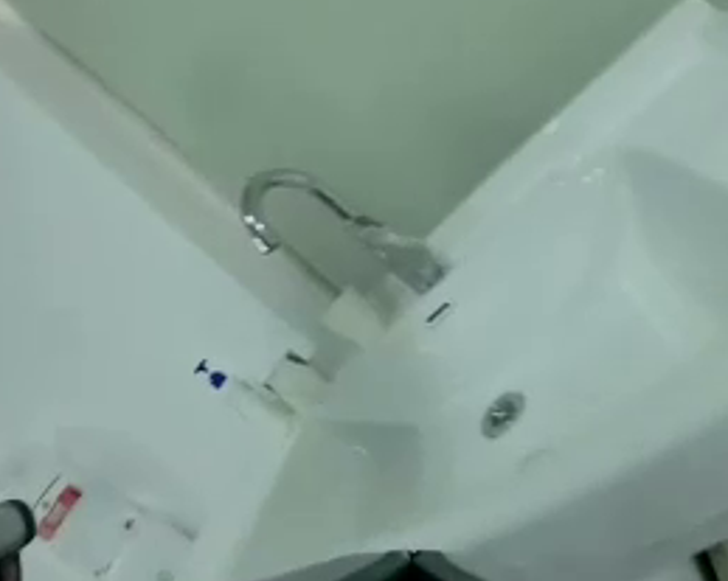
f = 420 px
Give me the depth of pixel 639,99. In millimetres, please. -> 427 millimetres
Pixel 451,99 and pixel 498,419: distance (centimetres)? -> 52.0 centimetres
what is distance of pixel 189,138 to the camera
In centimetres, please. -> 83.8 centimetres
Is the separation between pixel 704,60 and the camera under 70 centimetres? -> yes
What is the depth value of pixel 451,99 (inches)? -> 26.8 inches
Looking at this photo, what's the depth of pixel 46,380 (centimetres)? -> 111.1 centimetres
